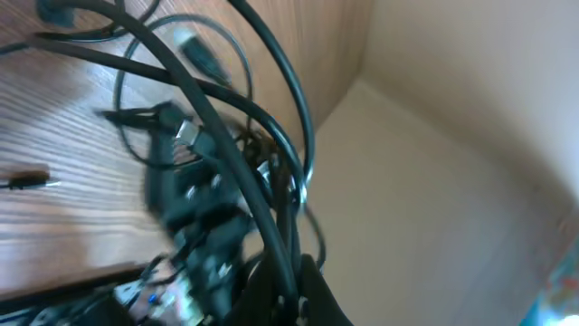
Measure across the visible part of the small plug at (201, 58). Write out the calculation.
Real span ≈ 2.8 cm
Edges: (193, 66), (211, 50)
Apparent span = √((211 - 193)² + (66 - 50)²) = 24 px
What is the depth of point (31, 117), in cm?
22.4
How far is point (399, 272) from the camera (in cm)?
88.3
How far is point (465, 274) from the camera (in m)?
0.859
